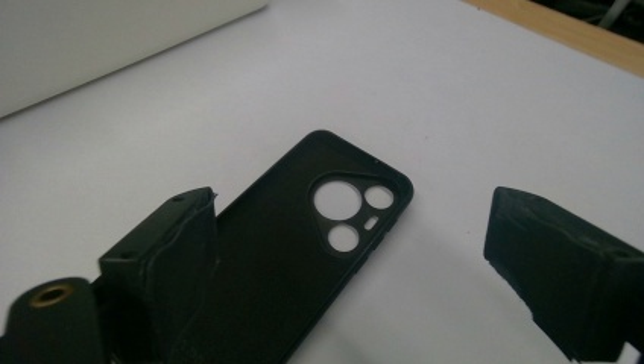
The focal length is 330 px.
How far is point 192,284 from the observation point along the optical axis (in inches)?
3.03

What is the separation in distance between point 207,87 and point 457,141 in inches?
7.60

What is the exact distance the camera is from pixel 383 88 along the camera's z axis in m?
0.26

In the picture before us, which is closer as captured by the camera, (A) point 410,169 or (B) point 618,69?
(A) point 410,169

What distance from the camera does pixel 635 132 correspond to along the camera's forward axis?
235 millimetres

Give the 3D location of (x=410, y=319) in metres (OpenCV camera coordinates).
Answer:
(0.044, 0.068, 0.163)

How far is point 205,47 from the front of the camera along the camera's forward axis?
0.945 feet

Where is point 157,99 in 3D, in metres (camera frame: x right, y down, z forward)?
(-0.125, -0.063, 0.251)

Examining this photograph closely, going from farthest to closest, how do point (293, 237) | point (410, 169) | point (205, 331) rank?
point (410, 169) → point (293, 237) → point (205, 331)

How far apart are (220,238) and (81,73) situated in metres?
0.18

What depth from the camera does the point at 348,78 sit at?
0.27m

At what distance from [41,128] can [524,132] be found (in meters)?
0.34

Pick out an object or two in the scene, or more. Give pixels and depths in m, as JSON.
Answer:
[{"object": "case", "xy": [304, 251], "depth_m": 0.181}]

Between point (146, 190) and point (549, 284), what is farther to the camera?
point (146, 190)

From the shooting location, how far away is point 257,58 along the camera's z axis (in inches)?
11.06

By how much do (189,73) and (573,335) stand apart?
284 mm

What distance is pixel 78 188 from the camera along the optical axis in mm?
205

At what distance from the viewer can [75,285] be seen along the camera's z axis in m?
0.06
